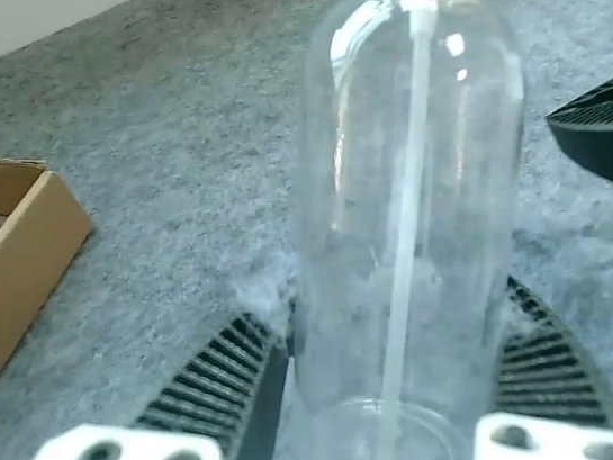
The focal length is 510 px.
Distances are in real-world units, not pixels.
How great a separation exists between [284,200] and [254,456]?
6.45 inches

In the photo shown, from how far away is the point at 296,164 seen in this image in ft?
0.847

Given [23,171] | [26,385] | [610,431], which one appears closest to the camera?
[610,431]

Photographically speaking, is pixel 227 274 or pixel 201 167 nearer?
pixel 227 274

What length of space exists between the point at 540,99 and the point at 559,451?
22.2 centimetres

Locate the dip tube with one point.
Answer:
(406, 227)

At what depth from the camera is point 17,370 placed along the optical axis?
219 millimetres

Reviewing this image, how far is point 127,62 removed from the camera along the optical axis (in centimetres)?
35.2

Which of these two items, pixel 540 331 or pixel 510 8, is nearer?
pixel 540 331

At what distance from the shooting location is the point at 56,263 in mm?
240

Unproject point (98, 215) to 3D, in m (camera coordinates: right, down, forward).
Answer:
(-0.107, -0.008, 0.266)

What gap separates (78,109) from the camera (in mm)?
328

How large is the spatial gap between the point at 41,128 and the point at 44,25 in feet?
0.396

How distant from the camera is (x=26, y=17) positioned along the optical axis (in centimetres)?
38.2

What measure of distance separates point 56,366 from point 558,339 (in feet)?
0.648

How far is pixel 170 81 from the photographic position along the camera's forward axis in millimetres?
328

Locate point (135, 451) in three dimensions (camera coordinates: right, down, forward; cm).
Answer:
(-2.5, 3.3, 7.7)

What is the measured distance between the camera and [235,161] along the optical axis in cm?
27.2
